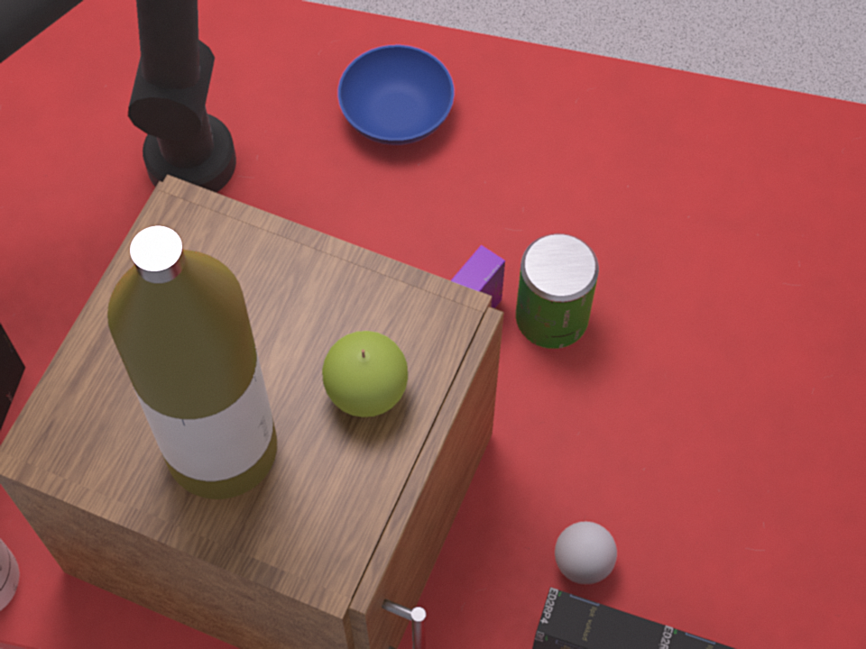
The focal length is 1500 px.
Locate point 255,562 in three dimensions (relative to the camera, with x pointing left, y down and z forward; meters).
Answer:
(0.133, 0.179, 1.129)

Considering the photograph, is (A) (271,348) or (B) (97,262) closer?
(A) (271,348)

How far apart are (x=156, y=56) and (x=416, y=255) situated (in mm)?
338

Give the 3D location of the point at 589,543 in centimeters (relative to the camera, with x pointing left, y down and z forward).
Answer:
(-14.1, 19.7, 134.8)

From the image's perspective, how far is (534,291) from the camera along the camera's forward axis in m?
1.408

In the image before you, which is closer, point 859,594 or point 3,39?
point 3,39

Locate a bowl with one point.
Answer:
(396,94)

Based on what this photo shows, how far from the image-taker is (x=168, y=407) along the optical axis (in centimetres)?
99.9

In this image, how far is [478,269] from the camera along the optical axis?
56.92 inches

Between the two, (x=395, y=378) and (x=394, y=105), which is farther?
(x=394, y=105)

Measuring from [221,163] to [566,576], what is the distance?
1.825 ft

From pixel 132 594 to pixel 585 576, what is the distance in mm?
409

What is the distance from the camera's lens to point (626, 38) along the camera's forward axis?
262.0cm

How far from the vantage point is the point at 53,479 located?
1.159m

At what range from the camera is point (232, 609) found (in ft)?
4.055

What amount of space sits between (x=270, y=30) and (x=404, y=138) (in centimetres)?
23.3

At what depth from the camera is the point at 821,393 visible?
147.8 cm

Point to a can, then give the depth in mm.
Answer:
[556, 290], 1404 mm

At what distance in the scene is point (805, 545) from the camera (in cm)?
140.7
